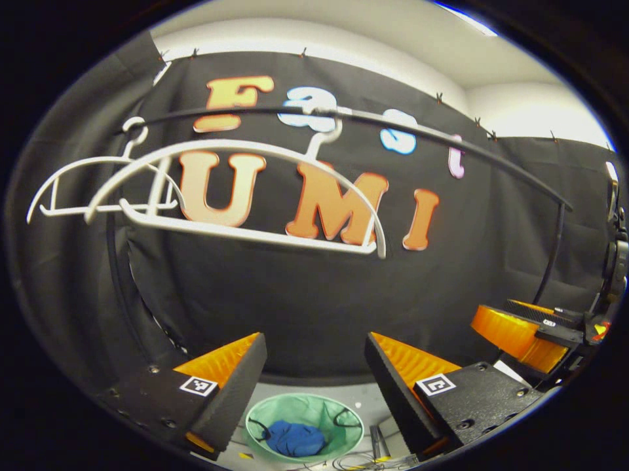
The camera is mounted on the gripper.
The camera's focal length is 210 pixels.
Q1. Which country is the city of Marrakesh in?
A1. Morocco

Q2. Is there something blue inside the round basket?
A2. Yes, there is.

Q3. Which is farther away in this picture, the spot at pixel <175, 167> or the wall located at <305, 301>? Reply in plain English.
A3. Of the pair the spot at pixel <175, 167> and the wall located at <305, 301>, the one farther out is the wall located at <305, 301>.

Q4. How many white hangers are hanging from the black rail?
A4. Two hangers

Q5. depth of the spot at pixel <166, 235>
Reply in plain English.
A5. Relative to the camera, the spot at pixel <166, 235> sits at a depth of 67.4 cm.

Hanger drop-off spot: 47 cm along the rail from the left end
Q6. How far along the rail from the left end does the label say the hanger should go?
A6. The label says it should go 47 cm along the rail.

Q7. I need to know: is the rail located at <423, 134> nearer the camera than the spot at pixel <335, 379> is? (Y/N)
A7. Y

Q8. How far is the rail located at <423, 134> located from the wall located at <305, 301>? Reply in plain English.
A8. The distance separating the rail located at <423, 134> and the wall located at <305, 301> is roughly 78.1 cm.

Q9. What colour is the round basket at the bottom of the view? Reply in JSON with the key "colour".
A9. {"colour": "green"}

